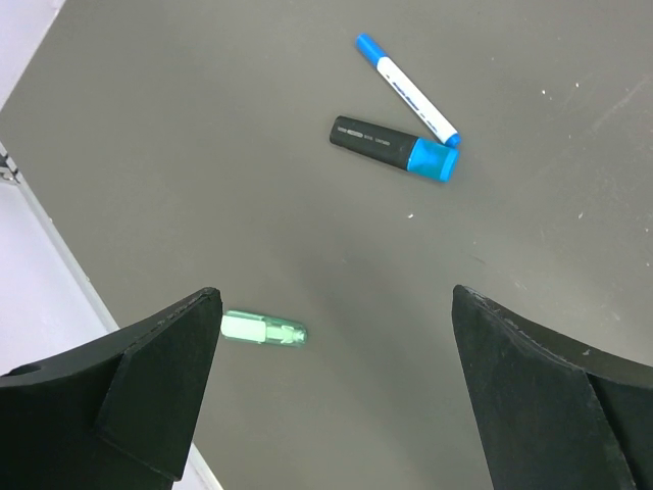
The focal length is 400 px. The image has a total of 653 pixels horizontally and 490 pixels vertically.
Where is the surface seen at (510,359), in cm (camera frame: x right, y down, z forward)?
(4.4, 2.8, 9.7)

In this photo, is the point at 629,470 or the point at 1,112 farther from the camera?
the point at 1,112

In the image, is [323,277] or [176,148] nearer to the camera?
[323,277]

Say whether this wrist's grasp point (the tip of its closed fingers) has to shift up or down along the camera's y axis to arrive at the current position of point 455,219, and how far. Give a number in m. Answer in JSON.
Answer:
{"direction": "up", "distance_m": 0.039}

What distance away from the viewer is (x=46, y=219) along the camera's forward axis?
1.691 feet

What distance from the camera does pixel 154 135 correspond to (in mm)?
421

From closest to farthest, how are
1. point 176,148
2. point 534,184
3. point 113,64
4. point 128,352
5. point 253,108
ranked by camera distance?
point 128,352 < point 534,184 < point 253,108 < point 176,148 < point 113,64

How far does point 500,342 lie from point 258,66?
350mm

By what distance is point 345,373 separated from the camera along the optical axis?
1.135 ft

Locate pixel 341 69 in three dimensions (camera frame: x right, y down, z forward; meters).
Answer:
(0.008, -0.152, 0.343)

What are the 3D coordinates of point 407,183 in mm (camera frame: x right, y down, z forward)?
(61, -51, 323)

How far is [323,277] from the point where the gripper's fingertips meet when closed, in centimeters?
20.3

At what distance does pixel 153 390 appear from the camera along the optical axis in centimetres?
9.7

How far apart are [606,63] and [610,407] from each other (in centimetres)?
29.7

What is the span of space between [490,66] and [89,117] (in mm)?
433

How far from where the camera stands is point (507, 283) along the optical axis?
0.973 ft

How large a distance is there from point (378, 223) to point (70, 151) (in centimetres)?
38.9

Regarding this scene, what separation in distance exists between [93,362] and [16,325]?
0.469m

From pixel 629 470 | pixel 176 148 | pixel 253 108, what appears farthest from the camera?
pixel 176 148

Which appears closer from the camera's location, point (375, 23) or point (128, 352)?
point (128, 352)

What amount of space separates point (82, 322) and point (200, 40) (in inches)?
14.37

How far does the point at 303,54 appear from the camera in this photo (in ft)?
1.166

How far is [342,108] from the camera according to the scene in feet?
1.125

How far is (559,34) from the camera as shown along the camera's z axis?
282mm

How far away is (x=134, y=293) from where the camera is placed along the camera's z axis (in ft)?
1.433

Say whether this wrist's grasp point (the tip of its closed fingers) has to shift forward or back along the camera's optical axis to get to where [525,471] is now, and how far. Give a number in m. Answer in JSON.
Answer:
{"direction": "back", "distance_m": 0.059}

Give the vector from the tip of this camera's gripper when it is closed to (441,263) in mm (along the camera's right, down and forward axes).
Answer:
(85, -5, 165)
